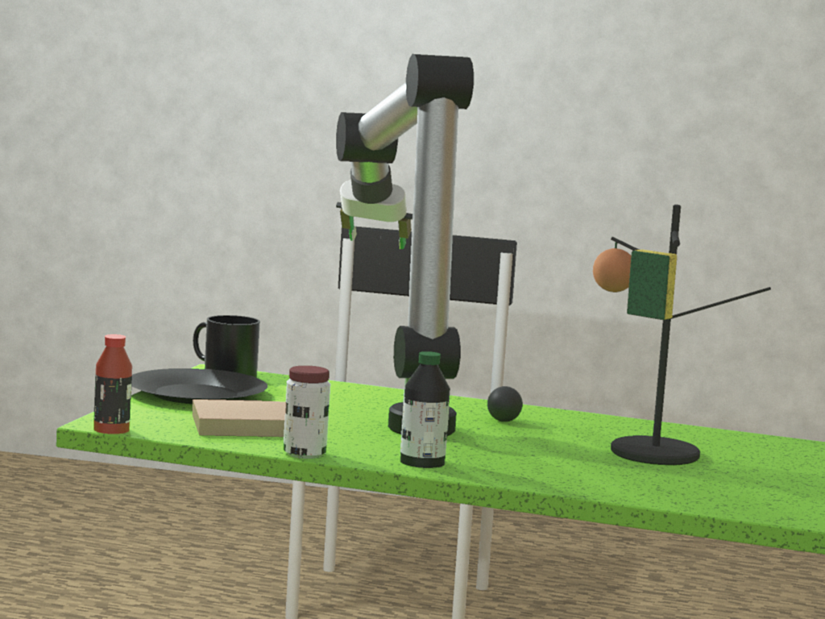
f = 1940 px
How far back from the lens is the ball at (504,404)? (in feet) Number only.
10.0

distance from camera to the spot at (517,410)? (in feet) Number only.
10.0

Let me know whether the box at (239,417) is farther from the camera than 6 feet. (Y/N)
Y.

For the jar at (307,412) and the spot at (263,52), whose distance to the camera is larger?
spot at (263,52)

